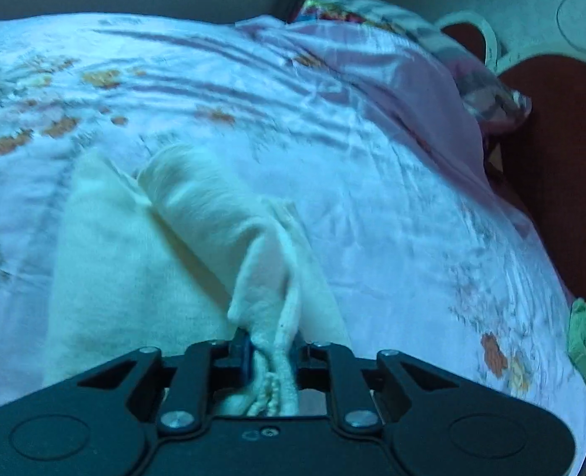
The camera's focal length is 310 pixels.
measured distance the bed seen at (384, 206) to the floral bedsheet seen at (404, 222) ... 1.4 inches
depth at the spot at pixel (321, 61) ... 26.7 inches
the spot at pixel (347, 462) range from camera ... 1.8 inches
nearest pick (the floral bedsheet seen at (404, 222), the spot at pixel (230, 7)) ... the floral bedsheet seen at (404, 222)
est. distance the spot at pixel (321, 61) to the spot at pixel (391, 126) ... 9.6 inches
